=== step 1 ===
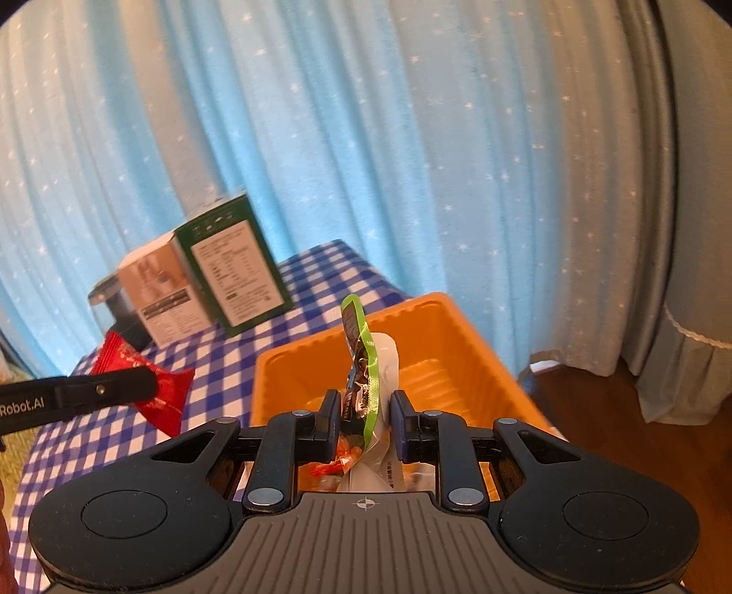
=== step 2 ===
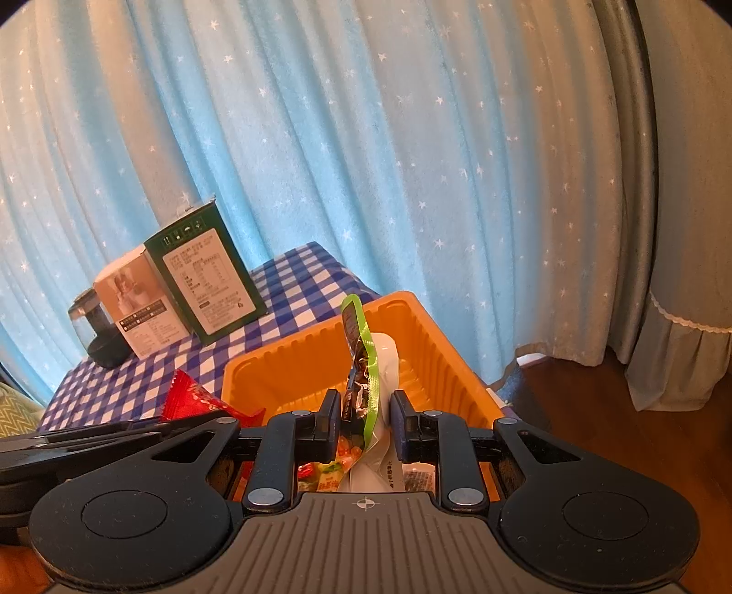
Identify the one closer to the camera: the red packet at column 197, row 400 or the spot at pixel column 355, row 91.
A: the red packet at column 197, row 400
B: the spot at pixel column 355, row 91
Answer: A
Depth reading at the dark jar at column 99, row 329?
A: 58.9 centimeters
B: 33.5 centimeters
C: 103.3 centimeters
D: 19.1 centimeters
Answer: A
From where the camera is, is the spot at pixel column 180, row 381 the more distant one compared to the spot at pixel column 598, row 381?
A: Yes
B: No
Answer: B
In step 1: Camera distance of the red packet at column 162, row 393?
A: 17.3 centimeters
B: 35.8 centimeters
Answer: A
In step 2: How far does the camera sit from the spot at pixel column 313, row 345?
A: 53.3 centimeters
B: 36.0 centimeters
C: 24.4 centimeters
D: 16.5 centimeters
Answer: B
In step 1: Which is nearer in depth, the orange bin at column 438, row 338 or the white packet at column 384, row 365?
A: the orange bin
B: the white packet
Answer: B
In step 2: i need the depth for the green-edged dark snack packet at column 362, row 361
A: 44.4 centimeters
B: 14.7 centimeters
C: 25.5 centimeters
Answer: B
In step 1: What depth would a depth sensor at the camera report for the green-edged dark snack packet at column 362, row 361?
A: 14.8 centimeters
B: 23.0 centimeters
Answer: A
